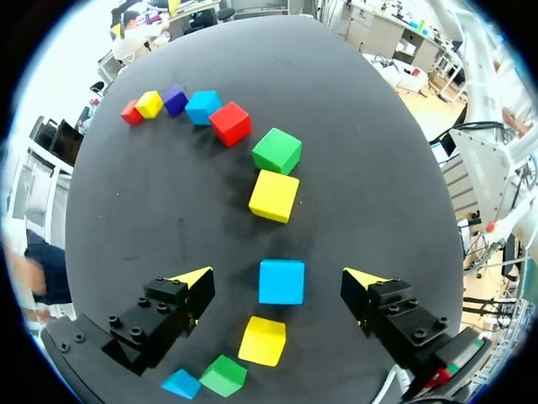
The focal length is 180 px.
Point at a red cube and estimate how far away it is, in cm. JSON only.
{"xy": [230, 121], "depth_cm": 14.9}
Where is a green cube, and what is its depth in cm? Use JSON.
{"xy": [277, 153], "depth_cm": 13.8}
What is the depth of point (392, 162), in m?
0.17
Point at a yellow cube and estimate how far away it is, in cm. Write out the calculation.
Location: (275, 189)
Edges: (254, 190), (293, 201)
Size in the image = sqrt((293 - 254)^2 + (201 - 190)^2) = 41 px
Real size: about 3.0 cm
Distance = focal length * real size / size in the image = 180 * 3.0 / 41 = 13.2 cm
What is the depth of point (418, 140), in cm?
17.8
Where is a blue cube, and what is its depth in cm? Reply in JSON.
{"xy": [281, 275], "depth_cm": 11.5}
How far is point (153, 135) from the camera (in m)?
0.19
